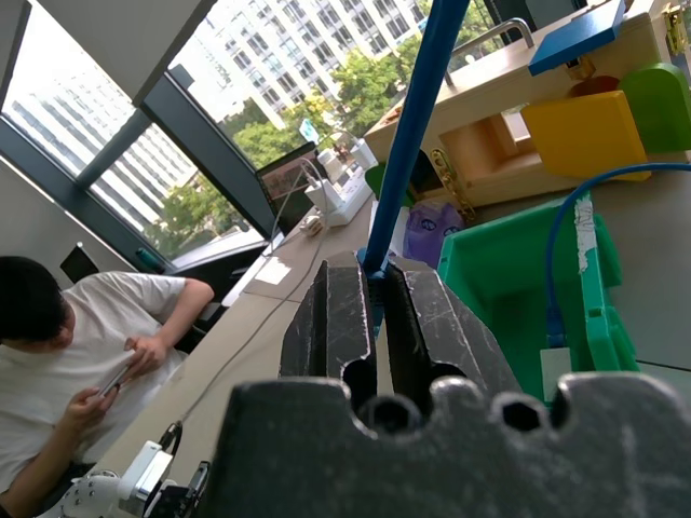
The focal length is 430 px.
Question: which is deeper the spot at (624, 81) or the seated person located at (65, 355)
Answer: The seated person located at (65, 355)

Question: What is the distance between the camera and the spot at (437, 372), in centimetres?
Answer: 6.8 cm

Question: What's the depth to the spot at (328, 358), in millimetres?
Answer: 68 mm

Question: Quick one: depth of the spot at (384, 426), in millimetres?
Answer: 63 mm

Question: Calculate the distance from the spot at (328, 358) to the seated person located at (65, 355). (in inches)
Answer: 45.0 in

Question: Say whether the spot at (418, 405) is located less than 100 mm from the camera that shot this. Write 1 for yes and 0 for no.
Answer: 1

